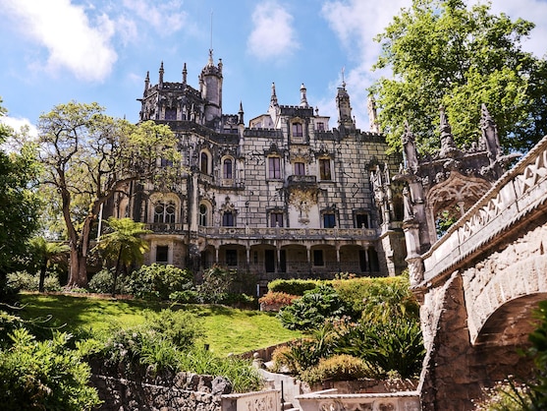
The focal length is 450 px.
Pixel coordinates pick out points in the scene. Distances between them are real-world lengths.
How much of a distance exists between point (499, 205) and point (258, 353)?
1157 cm

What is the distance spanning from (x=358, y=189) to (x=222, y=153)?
12.3 m

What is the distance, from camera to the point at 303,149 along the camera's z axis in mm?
40817

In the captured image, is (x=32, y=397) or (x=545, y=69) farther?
(x=545, y=69)

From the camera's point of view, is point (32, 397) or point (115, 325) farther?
point (115, 325)

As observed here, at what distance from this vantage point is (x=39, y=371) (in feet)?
24.5

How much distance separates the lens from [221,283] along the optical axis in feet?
94.5

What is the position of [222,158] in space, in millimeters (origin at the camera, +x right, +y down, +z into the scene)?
(-4448, -4059, 39449)

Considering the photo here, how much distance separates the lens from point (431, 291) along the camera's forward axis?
11729 mm

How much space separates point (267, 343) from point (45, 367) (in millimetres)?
12693

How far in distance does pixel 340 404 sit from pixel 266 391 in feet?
6.00

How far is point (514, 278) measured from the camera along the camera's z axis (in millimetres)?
7167

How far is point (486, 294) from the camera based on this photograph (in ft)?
27.2

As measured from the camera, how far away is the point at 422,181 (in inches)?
577

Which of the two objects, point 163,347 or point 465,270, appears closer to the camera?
point 465,270

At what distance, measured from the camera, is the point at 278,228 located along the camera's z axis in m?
36.3

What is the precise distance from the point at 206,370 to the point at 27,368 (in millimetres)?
4608

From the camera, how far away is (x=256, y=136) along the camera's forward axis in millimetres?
40641

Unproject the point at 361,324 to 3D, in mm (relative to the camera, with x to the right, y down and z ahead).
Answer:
(2769, 3741, 14269)

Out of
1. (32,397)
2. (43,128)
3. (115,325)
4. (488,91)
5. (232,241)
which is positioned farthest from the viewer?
(232,241)

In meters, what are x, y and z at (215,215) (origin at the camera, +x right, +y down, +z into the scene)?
(-4.78, 0.85, 37.38)

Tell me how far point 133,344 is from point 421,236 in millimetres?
9099

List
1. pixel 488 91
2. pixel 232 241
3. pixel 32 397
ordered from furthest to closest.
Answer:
1. pixel 232 241
2. pixel 488 91
3. pixel 32 397
